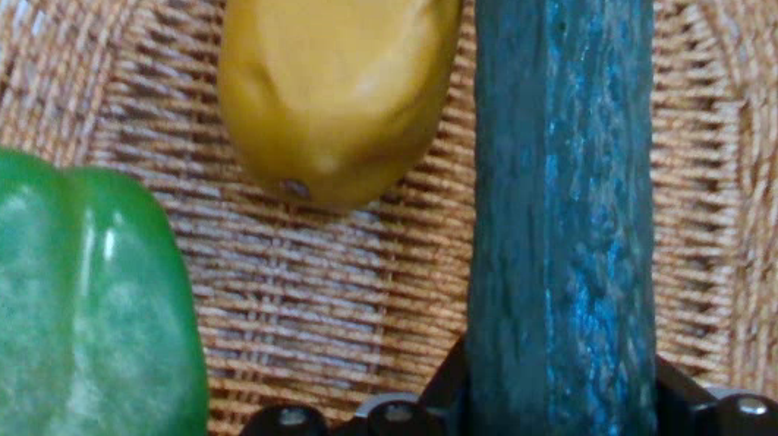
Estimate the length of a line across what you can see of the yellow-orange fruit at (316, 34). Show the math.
True size ≈ 5.0 cm
Edge pixels: (223, 24), (454, 49)
Size in pixels = √((454 − 223)² + (49 − 24)²) = 232 px
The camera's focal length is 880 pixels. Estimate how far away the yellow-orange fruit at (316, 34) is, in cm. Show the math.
Distance = focal length × true size ÷ size in pixels = 880 × 5.0 ÷ 232 = 19.0 cm
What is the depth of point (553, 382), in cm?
14.5
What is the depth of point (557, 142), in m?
0.150
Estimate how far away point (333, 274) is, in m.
0.230
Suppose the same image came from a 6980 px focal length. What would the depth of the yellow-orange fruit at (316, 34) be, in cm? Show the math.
Distance = focal length × true size ÷ size in pixels = 6980 × 5.0 ÷ 232 = 150.4 cm
